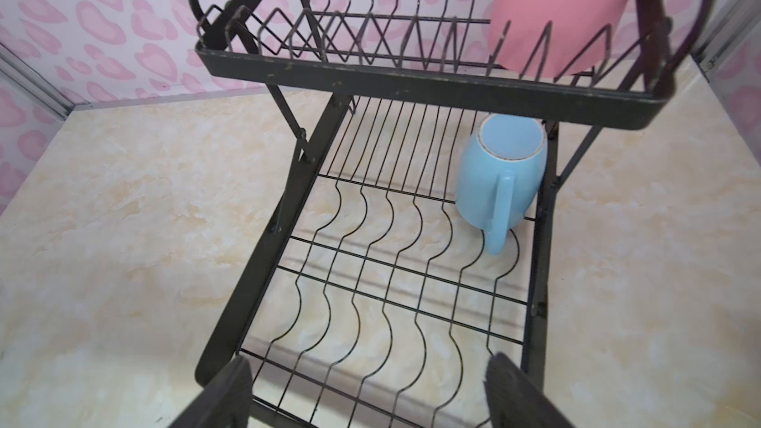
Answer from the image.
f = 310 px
The gap between the jaw tips and the light blue mug at (499, 179) is about 22 centimeters.
